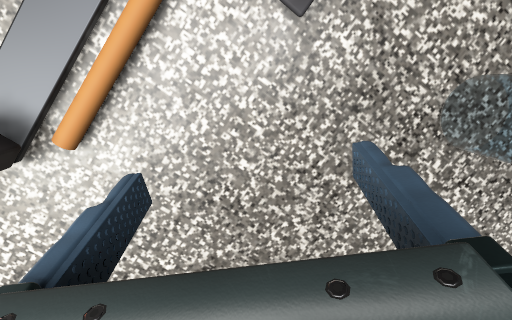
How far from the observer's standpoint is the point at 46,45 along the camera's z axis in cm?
27.6

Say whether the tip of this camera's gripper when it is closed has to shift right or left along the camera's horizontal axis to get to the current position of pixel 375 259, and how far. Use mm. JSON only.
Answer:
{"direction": "right", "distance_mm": 30}

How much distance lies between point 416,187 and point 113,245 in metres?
0.121

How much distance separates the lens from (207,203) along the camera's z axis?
34.3cm

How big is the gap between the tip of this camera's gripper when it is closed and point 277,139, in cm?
18.3

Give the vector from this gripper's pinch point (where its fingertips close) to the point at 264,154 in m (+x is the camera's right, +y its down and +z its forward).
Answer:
(0.015, -0.014, 0.181)

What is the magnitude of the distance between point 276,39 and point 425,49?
0.168m

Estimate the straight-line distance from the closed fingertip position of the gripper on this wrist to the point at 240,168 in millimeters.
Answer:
184

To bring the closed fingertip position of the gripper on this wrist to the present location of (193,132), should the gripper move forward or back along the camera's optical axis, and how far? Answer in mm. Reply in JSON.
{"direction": "forward", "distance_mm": 168}

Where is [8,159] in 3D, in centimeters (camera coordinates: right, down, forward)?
(-25.0, -0.1, 28.7)

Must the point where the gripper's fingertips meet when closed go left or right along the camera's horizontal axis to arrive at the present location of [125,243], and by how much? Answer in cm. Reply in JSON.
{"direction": "left", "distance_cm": 5.4}

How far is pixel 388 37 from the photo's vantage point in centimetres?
31.1

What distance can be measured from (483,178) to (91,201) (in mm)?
485

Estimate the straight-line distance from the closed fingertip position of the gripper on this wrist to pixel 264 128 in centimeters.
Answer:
17.9

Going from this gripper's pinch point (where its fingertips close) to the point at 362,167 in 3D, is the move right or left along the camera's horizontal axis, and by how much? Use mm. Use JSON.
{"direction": "right", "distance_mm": 54}

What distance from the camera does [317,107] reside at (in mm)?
324

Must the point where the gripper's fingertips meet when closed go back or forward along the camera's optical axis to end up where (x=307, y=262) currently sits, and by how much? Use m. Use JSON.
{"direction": "back", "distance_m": 0.090}

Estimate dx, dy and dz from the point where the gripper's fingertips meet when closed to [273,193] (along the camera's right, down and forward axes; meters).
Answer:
(0.026, 0.033, 0.194)

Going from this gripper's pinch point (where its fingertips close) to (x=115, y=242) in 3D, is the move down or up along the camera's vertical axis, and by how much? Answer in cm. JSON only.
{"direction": "down", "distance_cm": 2.8}

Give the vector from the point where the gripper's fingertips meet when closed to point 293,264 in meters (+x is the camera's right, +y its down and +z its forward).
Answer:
(0.013, 0.016, -0.090)
